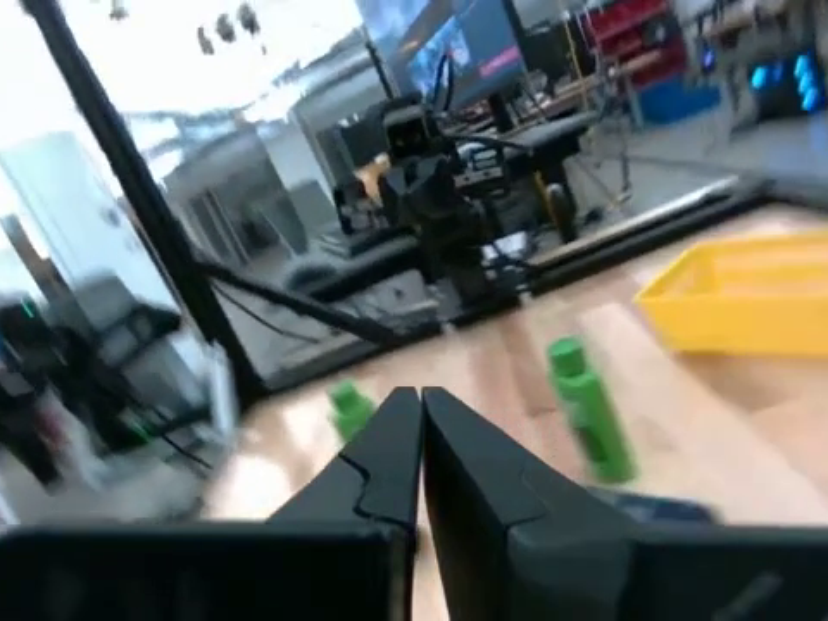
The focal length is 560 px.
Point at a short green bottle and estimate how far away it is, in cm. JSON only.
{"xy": [578, 385], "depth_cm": 34.6}
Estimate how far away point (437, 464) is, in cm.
8.6
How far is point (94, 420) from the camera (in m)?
0.87
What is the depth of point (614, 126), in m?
4.88
